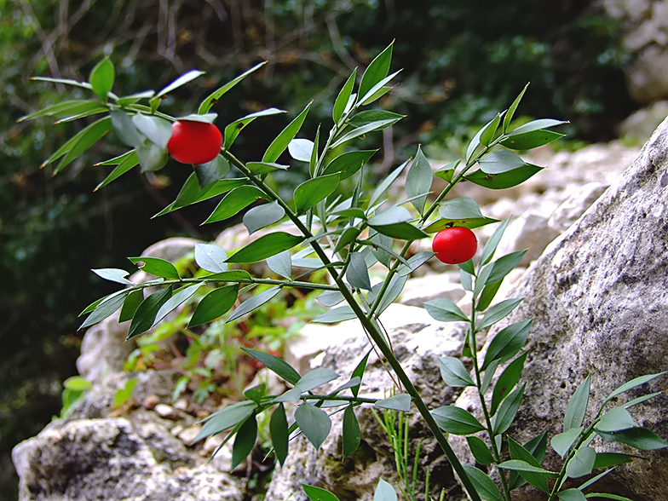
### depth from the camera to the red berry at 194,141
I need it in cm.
Roughly 17.2 cm.

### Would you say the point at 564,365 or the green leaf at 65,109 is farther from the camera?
the point at 564,365

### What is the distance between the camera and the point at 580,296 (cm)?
Roughly 24.9 cm from the viewpoint.

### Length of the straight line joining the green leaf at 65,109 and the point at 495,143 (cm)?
Estimated: 11.5 cm.

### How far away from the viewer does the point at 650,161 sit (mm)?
Around 226 mm.

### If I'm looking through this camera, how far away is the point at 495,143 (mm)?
Somewhere near 214 mm.

